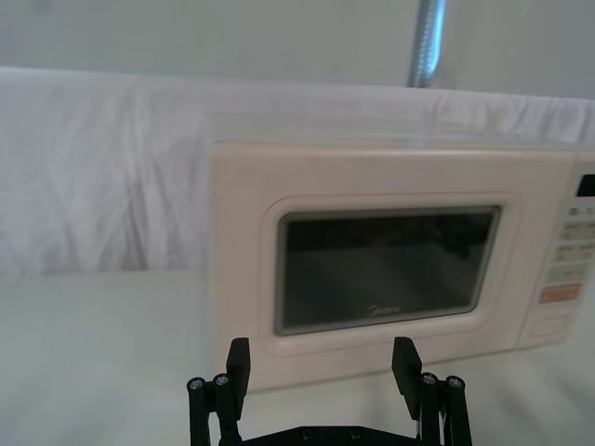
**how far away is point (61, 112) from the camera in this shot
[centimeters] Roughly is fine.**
55 centimeters

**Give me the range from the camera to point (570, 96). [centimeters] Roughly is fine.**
103 centimeters

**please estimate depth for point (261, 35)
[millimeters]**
818 millimeters

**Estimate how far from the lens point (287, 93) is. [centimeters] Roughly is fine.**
62 centimeters

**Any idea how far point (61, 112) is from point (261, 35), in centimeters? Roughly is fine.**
46 centimeters

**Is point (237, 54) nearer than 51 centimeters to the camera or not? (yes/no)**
no

